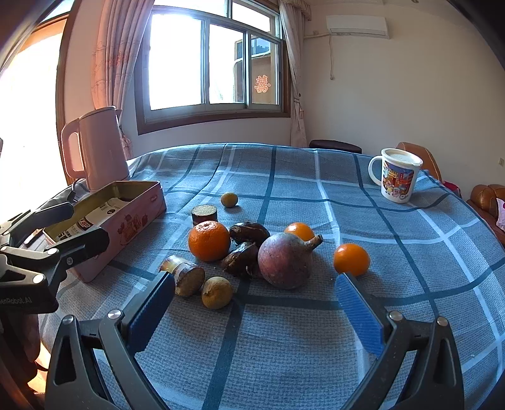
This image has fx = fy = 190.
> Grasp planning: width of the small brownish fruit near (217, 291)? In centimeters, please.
3 cm
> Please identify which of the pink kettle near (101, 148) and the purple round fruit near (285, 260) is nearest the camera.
the purple round fruit
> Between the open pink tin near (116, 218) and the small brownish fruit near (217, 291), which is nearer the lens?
the small brownish fruit
